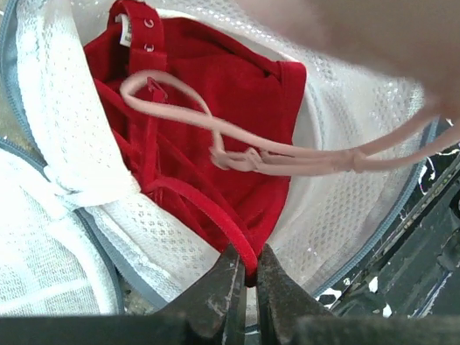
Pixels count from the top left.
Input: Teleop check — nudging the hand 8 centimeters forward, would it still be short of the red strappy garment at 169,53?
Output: Yep.
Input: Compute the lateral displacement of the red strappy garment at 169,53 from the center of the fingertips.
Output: Left by 0.047 meters.
